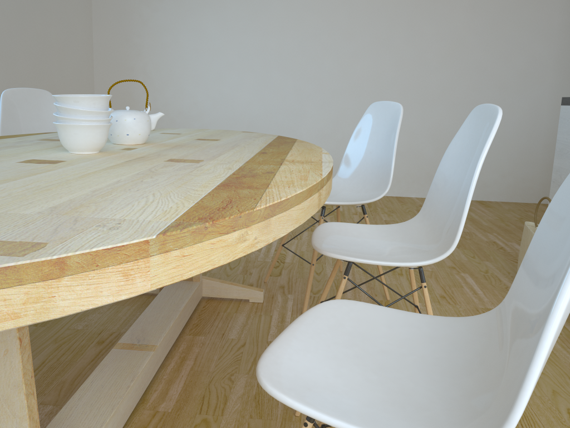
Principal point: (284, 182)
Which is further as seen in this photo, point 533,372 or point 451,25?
point 451,25

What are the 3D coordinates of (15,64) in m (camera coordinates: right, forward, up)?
(-1.95, 3.57, 0.85)

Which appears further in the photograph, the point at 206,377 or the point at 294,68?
the point at 294,68

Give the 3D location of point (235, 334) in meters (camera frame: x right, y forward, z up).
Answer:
(-0.19, 1.88, -0.58)

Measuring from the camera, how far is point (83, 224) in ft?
2.05

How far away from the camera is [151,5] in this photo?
183 inches

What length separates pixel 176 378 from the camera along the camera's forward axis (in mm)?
1577

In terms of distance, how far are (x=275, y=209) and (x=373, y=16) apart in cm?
412

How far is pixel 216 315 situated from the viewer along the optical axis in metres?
2.04

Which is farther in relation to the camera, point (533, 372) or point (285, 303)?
point (285, 303)

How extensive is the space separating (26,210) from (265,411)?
101 centimetres

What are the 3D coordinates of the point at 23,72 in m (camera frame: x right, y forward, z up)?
(-1.95, 3.67, 0.82)

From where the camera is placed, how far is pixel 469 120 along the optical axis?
1542 millimetres

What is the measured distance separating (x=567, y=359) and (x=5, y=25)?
382cm

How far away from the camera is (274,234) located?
81cm

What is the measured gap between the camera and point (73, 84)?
4.41 meters

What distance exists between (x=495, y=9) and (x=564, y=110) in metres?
2.46

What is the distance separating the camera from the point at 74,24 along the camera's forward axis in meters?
4.39

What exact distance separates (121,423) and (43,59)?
342cm

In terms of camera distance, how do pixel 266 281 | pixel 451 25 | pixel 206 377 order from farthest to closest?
pixel 451 25
pixel 266 281
pixel 206 377

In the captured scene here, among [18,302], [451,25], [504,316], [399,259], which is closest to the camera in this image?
[18,302]

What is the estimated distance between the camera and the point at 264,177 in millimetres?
1049

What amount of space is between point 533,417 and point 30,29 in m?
3.96
